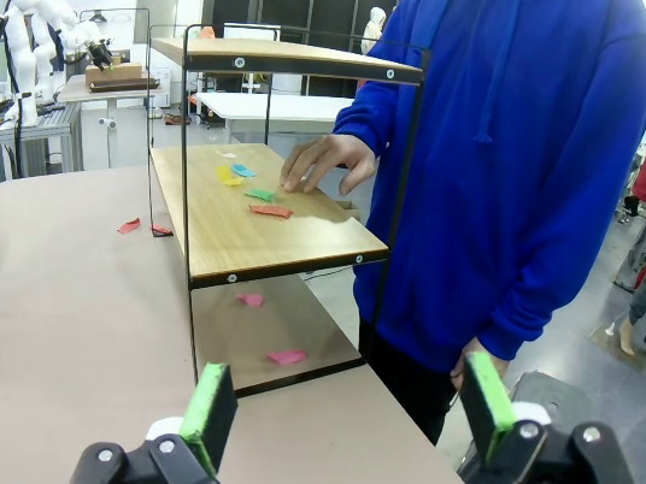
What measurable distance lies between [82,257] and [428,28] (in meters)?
0.63

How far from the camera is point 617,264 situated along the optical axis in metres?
2.81

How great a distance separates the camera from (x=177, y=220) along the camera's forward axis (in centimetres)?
44.2

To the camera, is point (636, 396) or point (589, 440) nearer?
point (589, 440)

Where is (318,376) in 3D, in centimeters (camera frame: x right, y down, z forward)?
(-0.5, 15.7, 49.0)

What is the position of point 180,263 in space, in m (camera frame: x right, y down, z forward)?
(-0.229, 0.034, 0.670)

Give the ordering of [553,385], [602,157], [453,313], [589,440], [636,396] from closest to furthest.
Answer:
[589,440], [602,157], [453,313], [553,385], [636,396]

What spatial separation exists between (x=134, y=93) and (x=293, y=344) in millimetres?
1940

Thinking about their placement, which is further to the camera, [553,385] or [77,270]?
[553,385]

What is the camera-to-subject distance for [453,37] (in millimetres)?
484

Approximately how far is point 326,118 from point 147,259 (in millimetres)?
1380

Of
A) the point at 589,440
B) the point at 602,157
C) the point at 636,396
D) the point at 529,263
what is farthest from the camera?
the point at 636,396

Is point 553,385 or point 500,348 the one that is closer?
point 500,348

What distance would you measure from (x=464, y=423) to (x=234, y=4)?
6.28 m

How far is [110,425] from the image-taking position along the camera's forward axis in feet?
1.24

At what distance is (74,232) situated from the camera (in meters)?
0.71

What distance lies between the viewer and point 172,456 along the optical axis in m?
0.10

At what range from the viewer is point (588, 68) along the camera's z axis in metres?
0.38

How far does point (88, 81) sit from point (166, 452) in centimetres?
256.0

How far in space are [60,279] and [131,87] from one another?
1804 mm

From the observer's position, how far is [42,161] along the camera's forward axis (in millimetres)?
2079

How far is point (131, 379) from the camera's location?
0.44 m

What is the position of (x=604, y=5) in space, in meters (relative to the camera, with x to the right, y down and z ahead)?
(0.307, -0.261, 0.351)
